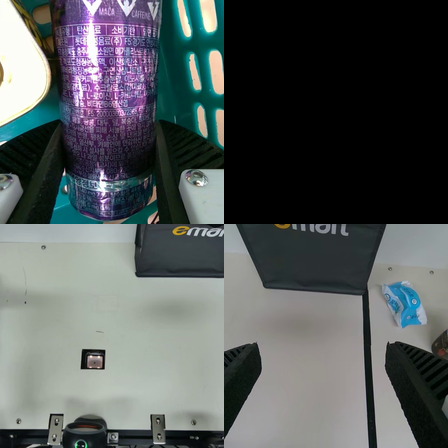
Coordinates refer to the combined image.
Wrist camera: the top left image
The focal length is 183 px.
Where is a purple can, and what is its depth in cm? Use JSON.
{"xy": [108, 83], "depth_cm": 8.5}
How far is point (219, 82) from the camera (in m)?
0.101
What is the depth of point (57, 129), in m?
0.111
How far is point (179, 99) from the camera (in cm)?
13.5
